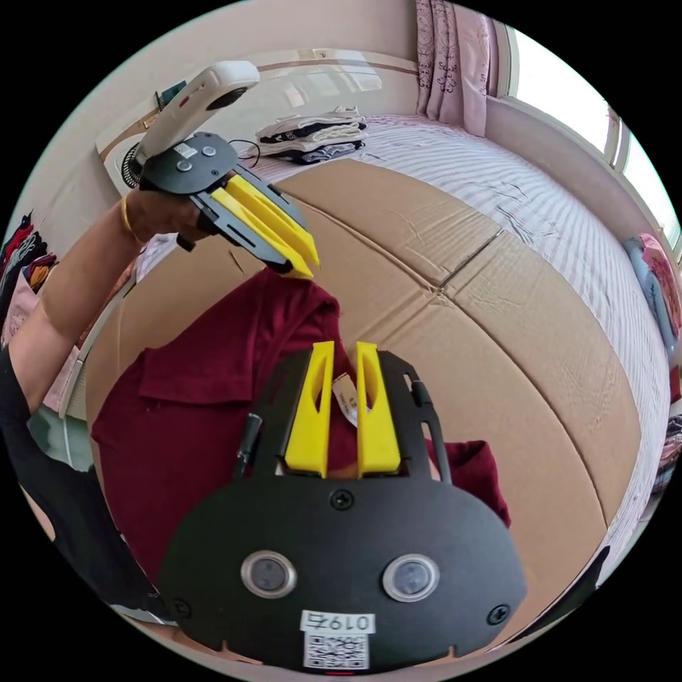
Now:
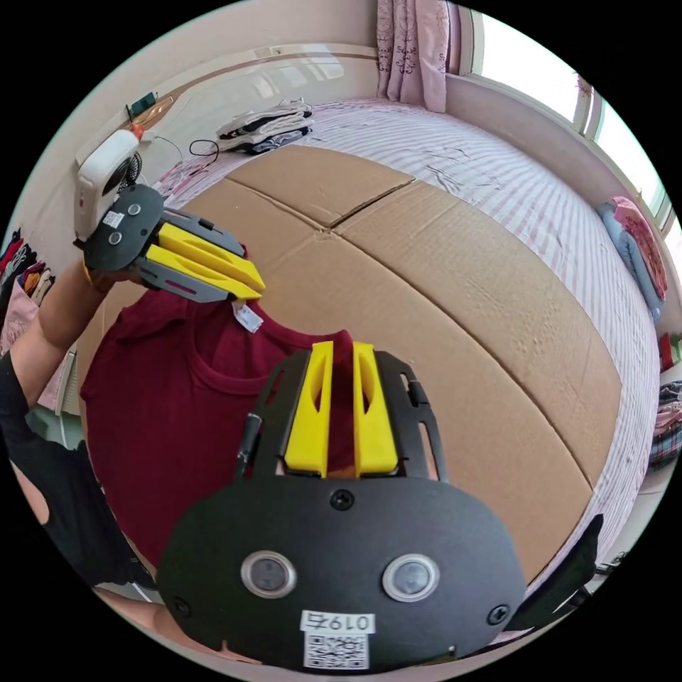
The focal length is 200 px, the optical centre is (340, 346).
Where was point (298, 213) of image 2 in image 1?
[392, 256]
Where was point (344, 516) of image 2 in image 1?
on the gripper
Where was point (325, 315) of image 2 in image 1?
[451, 413]
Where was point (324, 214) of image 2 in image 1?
[425, 264]
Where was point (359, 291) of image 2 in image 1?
[483, 383]
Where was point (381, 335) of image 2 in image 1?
[502, 435]
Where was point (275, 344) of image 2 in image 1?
hidden
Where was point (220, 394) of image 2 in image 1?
hidden
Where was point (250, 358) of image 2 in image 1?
hidden
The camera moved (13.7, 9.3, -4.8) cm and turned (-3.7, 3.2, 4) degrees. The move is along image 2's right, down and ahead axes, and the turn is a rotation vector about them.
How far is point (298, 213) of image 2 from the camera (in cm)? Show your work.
Match in image 1: (392, 256)
Lens distortion: too large to triangulate
Depth ≈ 33.3 cm
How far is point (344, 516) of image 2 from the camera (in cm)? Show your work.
Match in image 1: it moves with the camera, so can't triangulate
Depth ≈ 4.1 cm
